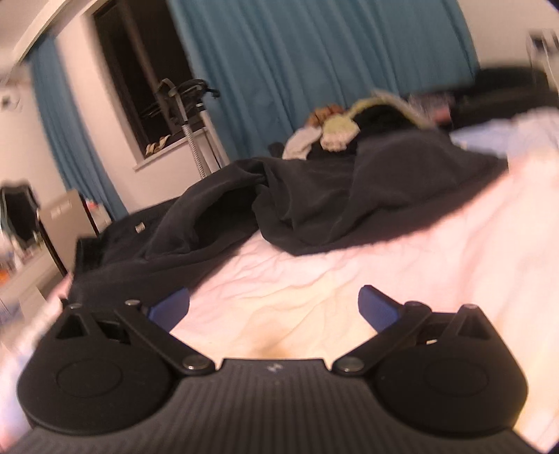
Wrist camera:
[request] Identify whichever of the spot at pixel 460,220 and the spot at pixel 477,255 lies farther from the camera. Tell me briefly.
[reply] The spot at pixel 460,220.
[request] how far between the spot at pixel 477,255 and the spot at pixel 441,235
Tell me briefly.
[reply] Best guess: 2.0 inches.
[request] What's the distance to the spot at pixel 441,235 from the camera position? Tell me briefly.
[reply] About 9.1 inches.
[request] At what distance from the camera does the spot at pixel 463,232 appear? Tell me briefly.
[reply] Roughly 8.6 inches from the viewpoint.
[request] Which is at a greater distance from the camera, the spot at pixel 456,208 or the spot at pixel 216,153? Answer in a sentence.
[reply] It's the spot at pixel 216,153.
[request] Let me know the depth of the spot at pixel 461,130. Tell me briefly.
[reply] Estimated at 26.6 inches.
